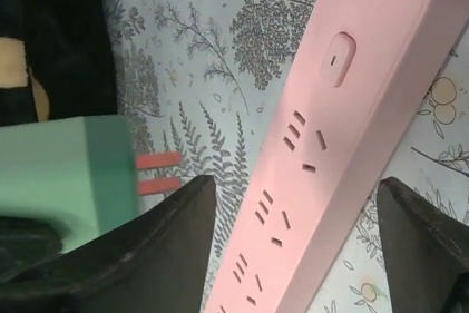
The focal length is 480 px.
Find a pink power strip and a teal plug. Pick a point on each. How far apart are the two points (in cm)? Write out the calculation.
Pink power strip: at (390, 15), depth: about 14.5 cm
Teal plug: at (49, 173), depth: about 13.6 cm
Offset across the image: about 10.9 cm
Depth offset = 14.5 - 13.6 = 0.9 cm
Straight-line distance = sqrt(offset across the image^2 + depth offset^2) = sqrt(10.9^2 + 0.9^2) = 10.9 cm
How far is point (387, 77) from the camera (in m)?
0.149
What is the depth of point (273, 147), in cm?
19.9
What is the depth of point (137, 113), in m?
0.387
